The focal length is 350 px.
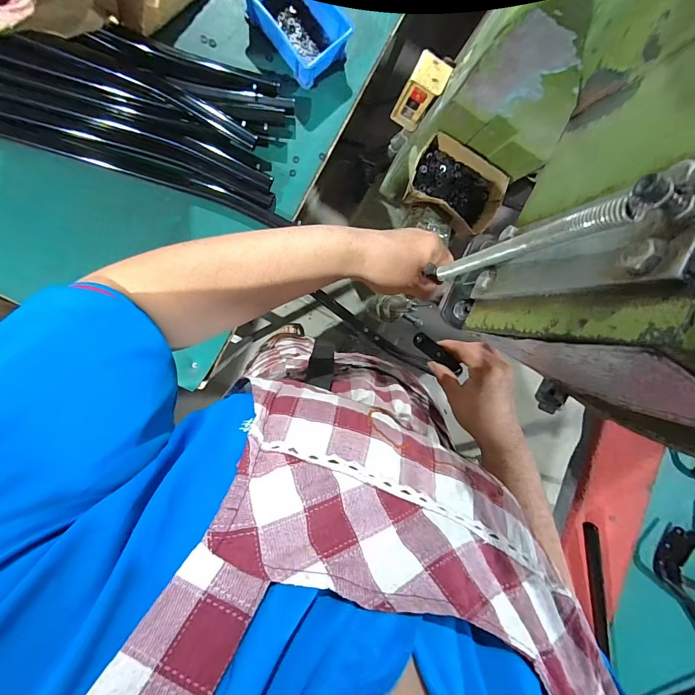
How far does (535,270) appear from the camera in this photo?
167 mm

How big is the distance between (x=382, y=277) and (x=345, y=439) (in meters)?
0.160

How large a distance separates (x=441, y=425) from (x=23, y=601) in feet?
1.365

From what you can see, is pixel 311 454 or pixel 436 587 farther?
pixel 311 454

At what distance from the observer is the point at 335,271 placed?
1.015 ft

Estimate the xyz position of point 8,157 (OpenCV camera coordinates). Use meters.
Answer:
(-0.496, -0.278, 0.510)

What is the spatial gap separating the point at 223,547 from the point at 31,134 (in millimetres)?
697

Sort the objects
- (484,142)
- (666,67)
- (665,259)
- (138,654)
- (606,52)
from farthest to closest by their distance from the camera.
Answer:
(484,142)
(606,52)
(666,67)
(138,654)
(665,259)

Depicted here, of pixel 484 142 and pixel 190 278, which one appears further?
pixel 484 142

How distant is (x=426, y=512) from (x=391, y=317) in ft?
1.132

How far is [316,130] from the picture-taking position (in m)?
0.562

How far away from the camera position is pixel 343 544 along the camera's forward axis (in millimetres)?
178

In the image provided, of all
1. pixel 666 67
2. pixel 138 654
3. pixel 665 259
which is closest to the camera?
pixel 665 259

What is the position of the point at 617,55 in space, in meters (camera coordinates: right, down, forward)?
(0.142, -0.154, 0.186)

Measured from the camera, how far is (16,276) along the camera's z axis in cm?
51.1

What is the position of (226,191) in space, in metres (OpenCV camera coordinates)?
(-0.189, -0.243, 0.549)

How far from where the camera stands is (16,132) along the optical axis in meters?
0.524

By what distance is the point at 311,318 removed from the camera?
4.654ft

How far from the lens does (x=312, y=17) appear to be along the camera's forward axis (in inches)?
21.60

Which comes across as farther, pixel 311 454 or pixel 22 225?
pixel 22 225

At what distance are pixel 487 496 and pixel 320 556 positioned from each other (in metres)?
0.130

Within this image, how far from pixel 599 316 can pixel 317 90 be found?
60.8 centimetres

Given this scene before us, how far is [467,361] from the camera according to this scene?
39.8cm
